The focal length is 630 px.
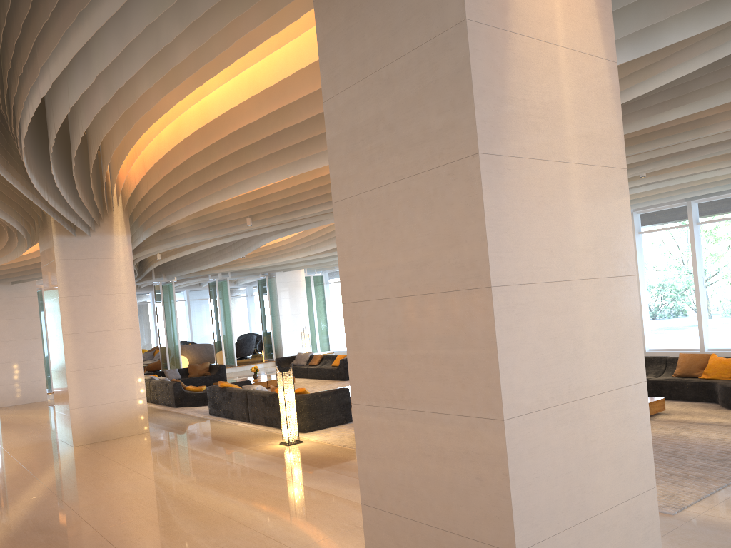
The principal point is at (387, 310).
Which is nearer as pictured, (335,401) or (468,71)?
(468,71)

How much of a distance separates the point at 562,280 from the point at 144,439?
918 cm

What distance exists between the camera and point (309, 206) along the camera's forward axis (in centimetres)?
1038

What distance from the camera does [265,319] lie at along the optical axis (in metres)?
24.2

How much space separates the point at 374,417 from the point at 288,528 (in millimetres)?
2268

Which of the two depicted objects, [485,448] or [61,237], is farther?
[61,237]

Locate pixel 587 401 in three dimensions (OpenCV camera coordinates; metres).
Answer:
(1.06, 0.48, 3.35)

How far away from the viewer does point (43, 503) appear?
23.3 feet

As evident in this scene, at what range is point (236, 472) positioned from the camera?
25.1ft

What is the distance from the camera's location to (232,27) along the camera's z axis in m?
4.59

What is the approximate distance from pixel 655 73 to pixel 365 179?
3252 millimetres

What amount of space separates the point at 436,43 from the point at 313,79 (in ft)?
9.44

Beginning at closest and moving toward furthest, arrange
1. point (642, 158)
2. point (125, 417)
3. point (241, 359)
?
point (642, 158) → point (125, 417) → point (241, 359)

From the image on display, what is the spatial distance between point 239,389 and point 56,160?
207 inches

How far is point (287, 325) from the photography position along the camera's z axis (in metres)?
23.9

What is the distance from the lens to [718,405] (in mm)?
8852

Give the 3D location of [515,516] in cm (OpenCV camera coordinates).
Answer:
(60, 97, 296)

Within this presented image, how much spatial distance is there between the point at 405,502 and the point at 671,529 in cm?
231

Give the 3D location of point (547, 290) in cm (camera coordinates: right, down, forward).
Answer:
(81, -10, 320)

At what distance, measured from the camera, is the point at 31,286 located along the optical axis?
18.7 metres

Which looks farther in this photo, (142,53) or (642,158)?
(642,158)

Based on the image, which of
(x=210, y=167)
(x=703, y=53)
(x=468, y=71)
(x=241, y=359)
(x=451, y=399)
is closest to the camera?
(x=468, y=71)

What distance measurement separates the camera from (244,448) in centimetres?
907
